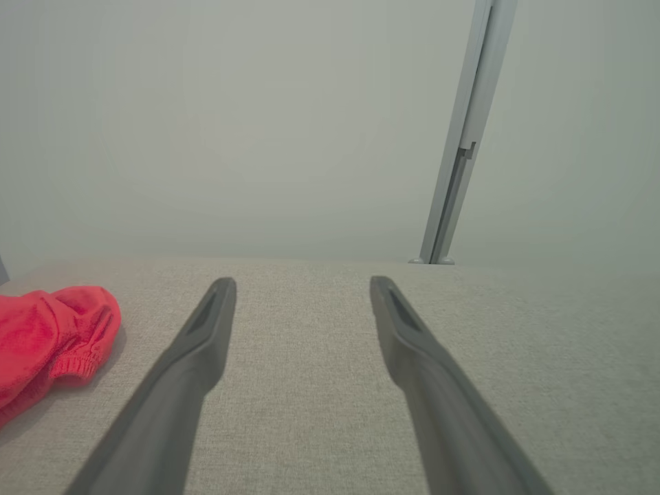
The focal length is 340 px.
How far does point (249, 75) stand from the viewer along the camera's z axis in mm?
594

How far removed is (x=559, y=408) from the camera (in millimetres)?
247

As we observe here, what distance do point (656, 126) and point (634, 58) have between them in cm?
15.5

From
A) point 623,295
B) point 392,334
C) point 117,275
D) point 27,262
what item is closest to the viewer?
point 392,334

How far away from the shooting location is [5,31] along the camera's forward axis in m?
0.508

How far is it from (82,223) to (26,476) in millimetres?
623

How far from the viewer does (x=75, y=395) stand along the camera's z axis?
22.0 cm

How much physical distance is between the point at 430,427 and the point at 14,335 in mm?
293

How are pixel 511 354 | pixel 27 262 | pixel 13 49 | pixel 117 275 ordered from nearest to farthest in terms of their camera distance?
pixel 511 354 → pixel 117 275 → pixel 13 49 → pixel 27 262

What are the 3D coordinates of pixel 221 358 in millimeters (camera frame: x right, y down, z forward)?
(-27, 27, 80)

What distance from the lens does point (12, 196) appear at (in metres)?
0.619

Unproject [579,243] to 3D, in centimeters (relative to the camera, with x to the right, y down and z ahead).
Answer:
(58.8, -0.8, 82.3)

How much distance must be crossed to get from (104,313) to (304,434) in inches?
7.28

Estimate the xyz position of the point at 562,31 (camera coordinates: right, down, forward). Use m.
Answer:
(0.419, -0.390, 0.633)

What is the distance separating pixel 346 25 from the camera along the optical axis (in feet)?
1.919

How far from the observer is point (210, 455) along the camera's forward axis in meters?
0.192

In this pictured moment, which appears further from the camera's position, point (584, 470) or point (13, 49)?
point (13, 49)

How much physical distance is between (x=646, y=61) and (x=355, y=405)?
0.866 meters

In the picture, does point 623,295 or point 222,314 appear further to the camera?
point 623,295

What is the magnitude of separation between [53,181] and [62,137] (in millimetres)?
92

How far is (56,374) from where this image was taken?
0.680ft

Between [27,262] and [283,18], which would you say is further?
[27,262]

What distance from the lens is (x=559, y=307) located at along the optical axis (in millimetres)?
383
